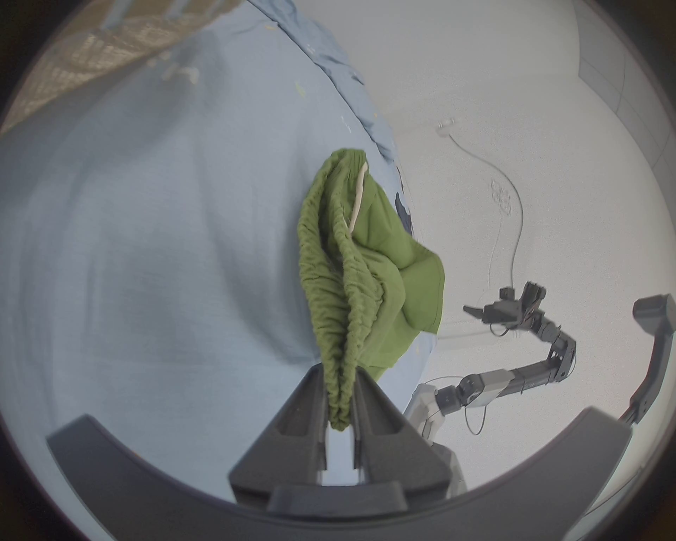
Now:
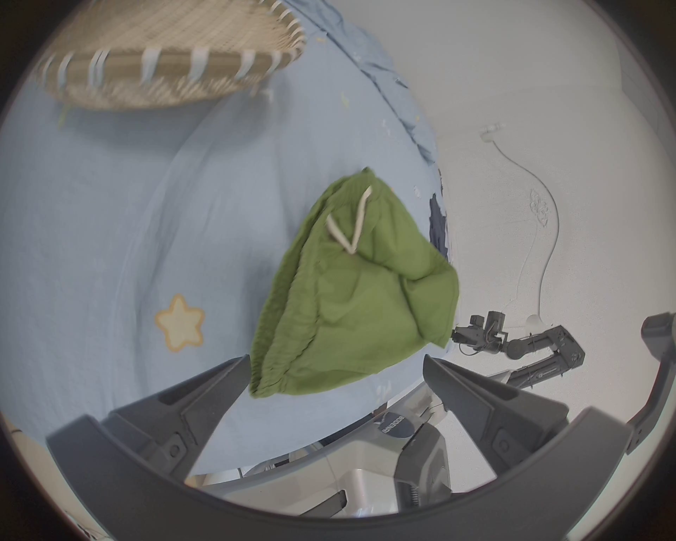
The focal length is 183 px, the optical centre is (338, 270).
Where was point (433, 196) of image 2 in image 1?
[396, 195]
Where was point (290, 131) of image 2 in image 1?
[224, 123]
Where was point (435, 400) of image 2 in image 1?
[432, 408]
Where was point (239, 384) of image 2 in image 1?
on the gripper
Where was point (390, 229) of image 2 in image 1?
moved
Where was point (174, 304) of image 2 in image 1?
moved
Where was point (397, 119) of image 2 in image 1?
[355, 117]
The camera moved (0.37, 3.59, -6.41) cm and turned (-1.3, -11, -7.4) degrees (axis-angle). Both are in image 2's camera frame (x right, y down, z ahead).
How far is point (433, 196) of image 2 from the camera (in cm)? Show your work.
In image 1: (396, 195)
Lens distortion: too large to triangulate
Estimated depth ≈ 76.8 cm
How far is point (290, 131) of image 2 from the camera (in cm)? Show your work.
In image 1: (224, 123)
Lens distortion: too large to triangulate
Estimated depth ≈ 18.3 cm
